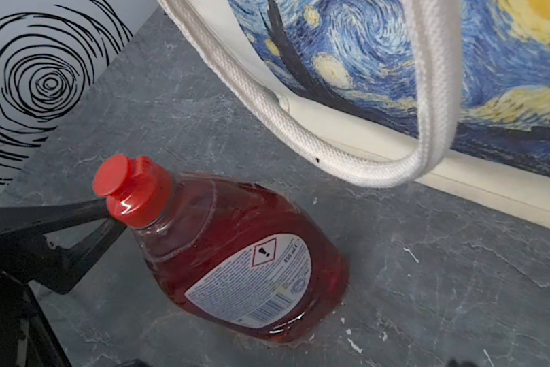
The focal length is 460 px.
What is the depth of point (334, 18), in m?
0.265
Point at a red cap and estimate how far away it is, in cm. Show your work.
Pixel: (134, 184)
Endpoints: (101, 165), (162, 209)
Span in the image = √((162 - 101)² + (209 - 165)²) = 75 px
Physical span ≈ 3.5 cm
Depth = focal length × physical span / span in the image = 460 × 3.5 / 75 = 21.5 cm
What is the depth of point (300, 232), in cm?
29.1
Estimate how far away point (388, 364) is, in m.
0.313
